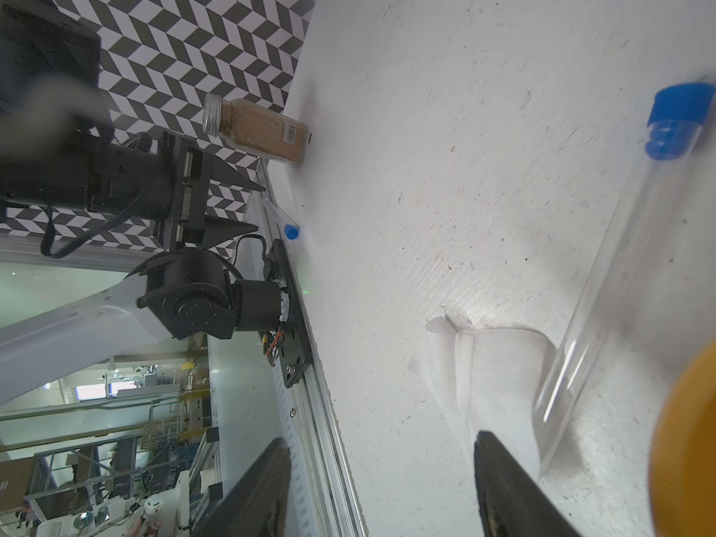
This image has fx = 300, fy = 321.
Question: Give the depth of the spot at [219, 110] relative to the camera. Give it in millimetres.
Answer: Somewhere near 349 millimetres.

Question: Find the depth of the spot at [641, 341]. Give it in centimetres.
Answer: Somewhere near 11.4 centimetres.

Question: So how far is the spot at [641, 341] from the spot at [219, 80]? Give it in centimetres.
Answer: Estimated: 56.7 centimetres.

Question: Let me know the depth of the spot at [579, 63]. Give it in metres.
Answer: Depth: 0.143 metres.

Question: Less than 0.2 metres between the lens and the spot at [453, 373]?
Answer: yes

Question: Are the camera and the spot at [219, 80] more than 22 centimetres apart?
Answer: yes

